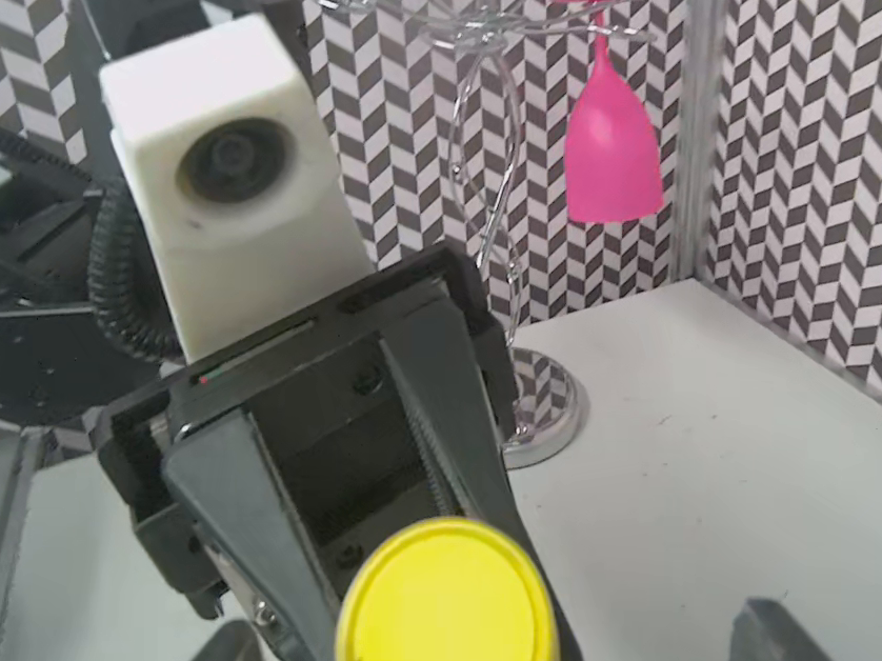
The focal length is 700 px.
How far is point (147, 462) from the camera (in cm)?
17.4
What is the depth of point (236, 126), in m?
0.13
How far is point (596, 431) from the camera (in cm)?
63.8
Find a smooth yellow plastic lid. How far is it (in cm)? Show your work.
Pixel: (442, 659)
Opposite edges: (336, 652), (554, 637)
Size in the image = √((554 - 336)² + (652 - 637)²) = 219 px
Actual size ≈ 3.3 cm
Distance from the camera = focal length · actual size / size in the image = 700 · 3.3 / 219 = 10.5 cm
